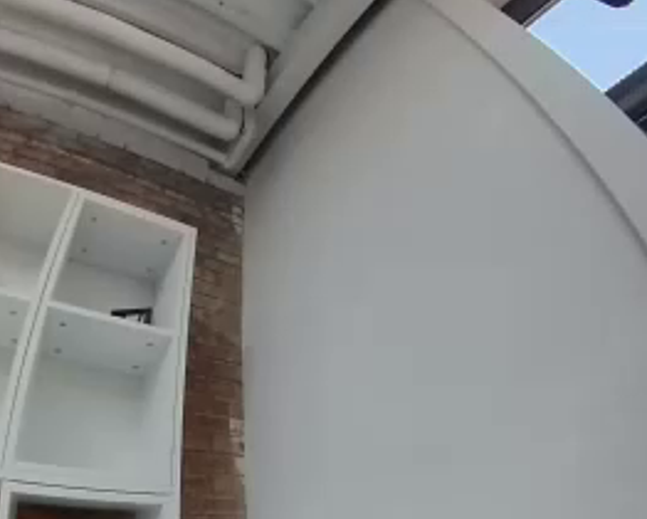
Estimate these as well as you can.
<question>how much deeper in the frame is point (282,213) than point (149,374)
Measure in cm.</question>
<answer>55.5 cm</answer>
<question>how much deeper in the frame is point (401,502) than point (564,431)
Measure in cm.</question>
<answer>13.3 cm</answer>
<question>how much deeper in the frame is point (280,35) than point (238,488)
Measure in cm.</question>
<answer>66.9 cm</answer>
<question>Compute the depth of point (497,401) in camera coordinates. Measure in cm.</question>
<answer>54.2 cm</answer>
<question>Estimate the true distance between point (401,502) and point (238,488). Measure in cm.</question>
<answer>55.3 cm</answer>
